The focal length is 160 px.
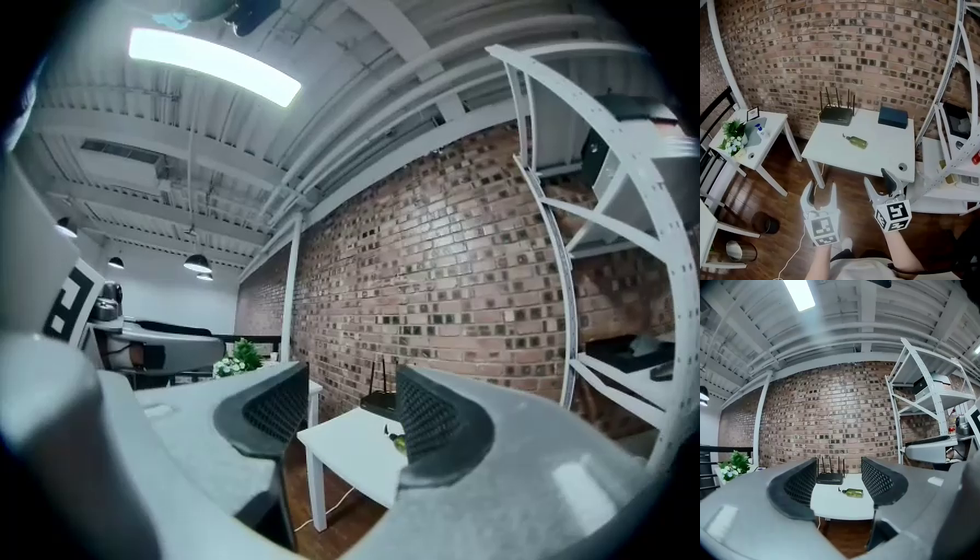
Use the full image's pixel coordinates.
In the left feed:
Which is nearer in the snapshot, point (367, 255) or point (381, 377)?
point (381, 377)

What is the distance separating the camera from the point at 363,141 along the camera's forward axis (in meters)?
1.11

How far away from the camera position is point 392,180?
1.16 meters

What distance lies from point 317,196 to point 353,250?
4.155ft

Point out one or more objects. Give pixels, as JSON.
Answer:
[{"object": "bottle", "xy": [395, 440]}]

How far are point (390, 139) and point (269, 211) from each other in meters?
1.88

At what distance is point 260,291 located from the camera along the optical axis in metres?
3.15

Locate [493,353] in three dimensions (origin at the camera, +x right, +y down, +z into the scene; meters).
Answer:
(0.634, 0.324, 0.554)

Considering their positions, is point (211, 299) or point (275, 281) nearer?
point (275, 281)

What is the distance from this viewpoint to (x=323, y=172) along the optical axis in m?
1.44

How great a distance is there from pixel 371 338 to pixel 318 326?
2.138 ft

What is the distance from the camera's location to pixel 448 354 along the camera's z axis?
69.9 centimetres

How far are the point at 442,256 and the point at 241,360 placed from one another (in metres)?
1.29

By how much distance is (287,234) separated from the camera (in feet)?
8.37

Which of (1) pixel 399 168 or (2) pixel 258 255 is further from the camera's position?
(2) pixel 258 255

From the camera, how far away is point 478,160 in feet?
2.31

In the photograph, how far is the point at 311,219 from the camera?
2.04 m

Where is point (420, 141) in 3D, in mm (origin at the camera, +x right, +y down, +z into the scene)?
(555, -1089, 1011)
